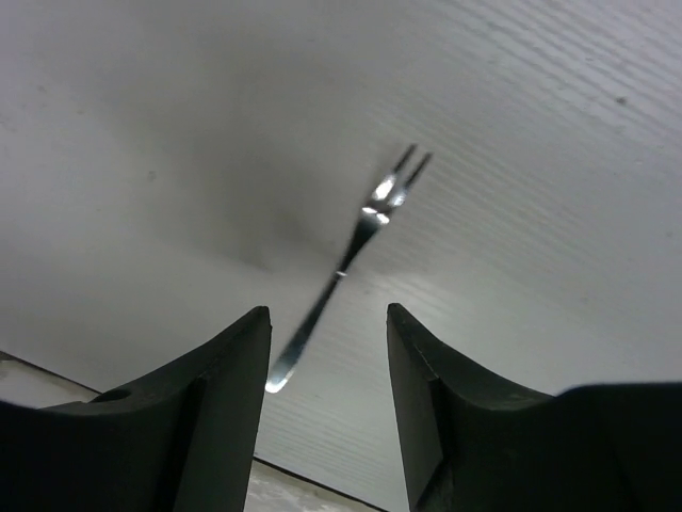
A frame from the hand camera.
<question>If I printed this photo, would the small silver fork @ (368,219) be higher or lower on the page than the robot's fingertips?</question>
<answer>Higher.</answer>
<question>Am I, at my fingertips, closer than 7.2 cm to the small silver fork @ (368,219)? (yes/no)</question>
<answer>Yes.</answer>
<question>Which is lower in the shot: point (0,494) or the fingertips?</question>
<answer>Point (0,494).</answer>
